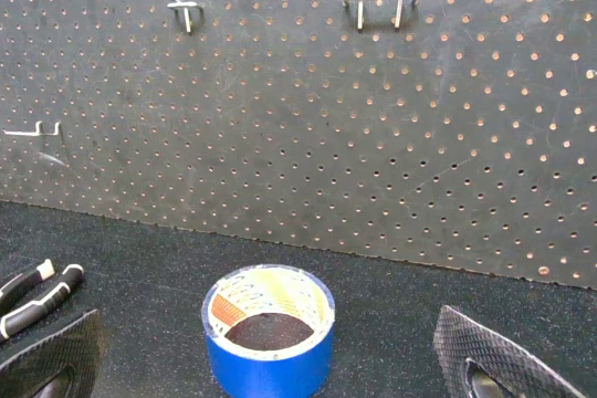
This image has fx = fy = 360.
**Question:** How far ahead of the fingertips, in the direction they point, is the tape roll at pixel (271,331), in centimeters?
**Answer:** Around 14 cm.

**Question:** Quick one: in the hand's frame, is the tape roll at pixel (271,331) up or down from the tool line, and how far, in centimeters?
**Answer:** Down 16 cm.

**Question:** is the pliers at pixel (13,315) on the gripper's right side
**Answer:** No.

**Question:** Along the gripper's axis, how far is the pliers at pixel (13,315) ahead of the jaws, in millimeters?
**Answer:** Around 142 mm.

